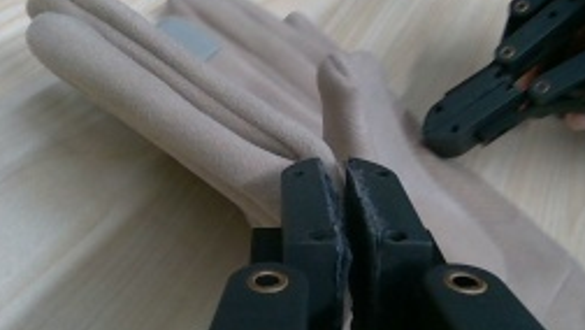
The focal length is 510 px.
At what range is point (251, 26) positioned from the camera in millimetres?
216

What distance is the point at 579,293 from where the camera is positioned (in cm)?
21.8

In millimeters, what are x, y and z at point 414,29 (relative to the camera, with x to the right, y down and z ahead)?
(70, -78, 288)

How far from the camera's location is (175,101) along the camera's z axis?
0.127 m

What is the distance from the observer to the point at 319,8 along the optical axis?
0.264m

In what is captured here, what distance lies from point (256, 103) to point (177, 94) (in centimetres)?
2.1

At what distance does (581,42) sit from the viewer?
8.53 inches

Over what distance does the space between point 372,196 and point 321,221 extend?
13mm

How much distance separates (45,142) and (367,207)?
122mm

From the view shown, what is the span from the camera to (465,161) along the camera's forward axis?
0.793ft

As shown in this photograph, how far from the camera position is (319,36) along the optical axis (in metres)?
0.237

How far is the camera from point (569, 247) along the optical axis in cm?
23.9

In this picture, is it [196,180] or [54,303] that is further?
[196,180]

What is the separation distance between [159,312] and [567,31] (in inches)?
7.62

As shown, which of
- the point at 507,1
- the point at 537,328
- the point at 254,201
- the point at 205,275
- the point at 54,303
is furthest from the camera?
the point at 507,1

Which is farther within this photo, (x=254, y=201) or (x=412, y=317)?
(x=254, y=201)

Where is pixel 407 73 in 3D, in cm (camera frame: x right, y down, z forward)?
(6.0, -4.8, 26.3)

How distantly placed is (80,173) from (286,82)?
9.1 centimetres

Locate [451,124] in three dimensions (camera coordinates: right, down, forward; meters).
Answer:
(0.066, -0.017, 0.210)

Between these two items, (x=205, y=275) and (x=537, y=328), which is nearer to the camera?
(x=537, y=328)

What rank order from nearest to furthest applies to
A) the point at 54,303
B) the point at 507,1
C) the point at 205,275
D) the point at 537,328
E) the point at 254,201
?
the point at 537,328 → the point at 254,201 → the point at 54,303 → the point at 205,275 → the point at 507,1

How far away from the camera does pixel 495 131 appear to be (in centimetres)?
20.9
